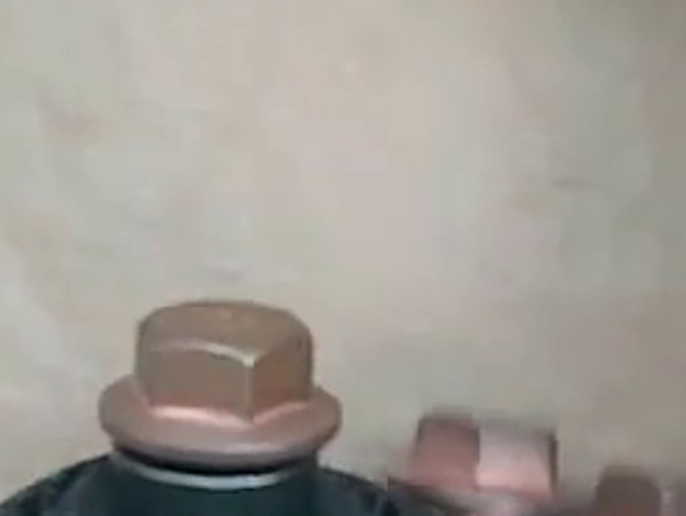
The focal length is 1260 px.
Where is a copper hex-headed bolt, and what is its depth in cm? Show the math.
Pixel: (216, 394)
Edges: (218, 302), (218, 467)
Size in pixels = 467 - 302 = 165 px
Real size: about 1.5 cm
Distance from the camera = focal length * real size / size in pixels = 1260 * 1.5 / 165 = 11.5 cm
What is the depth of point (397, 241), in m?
0.159
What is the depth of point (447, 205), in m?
0.159
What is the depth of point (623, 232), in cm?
15.7
